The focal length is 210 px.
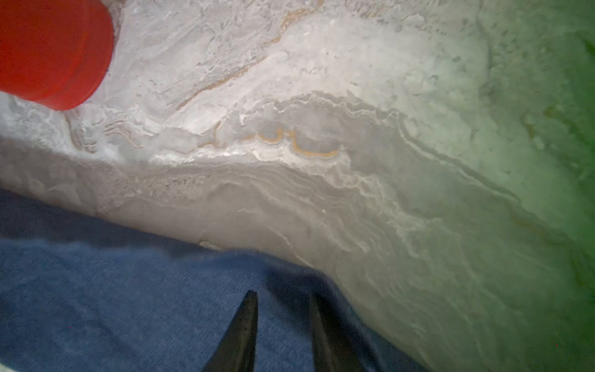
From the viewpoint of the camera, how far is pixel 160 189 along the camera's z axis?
0.462ft

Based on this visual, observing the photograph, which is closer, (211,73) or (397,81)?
(397,81)

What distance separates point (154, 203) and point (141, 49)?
0.107m

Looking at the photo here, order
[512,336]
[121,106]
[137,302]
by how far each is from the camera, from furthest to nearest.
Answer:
[121,106]
[137,302]
[512,336]

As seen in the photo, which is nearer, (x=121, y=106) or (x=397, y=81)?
(x=397, y=81)

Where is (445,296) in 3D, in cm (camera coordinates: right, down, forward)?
(7.8, 5.2, 10.0)

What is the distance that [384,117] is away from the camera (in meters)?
0.112

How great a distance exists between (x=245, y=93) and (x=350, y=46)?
0.066m

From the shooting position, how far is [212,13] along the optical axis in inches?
5.57

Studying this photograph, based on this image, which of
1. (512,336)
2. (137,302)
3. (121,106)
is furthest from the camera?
(121,106)

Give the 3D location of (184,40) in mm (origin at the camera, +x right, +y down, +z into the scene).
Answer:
(-69, -93, 145)

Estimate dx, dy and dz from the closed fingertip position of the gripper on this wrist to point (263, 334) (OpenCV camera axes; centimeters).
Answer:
(-1.0, 2.7, 1.9)

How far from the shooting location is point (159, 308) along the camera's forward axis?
127mm

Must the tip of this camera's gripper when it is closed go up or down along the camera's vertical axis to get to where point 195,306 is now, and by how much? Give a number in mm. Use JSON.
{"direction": "down", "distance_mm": 18}

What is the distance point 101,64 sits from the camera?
15.4 cm

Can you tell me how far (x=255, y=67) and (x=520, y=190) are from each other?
0.151 metres

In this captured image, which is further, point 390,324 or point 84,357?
point 84,357

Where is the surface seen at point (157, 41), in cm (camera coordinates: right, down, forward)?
(-9.1, -9.5, 15.0)

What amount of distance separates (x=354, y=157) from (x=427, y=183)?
0.124 ft

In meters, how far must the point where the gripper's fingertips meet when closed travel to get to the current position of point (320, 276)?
0.028

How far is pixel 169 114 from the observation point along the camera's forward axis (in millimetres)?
143

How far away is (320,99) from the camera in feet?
0.396

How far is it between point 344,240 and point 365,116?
0.064 metres

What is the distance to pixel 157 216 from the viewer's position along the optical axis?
0.140 m

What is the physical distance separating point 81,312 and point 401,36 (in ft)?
0.839

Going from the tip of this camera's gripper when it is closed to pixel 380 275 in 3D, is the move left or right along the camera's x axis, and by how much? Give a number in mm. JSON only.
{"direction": "right", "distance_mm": 51}

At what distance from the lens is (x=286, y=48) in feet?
0.419
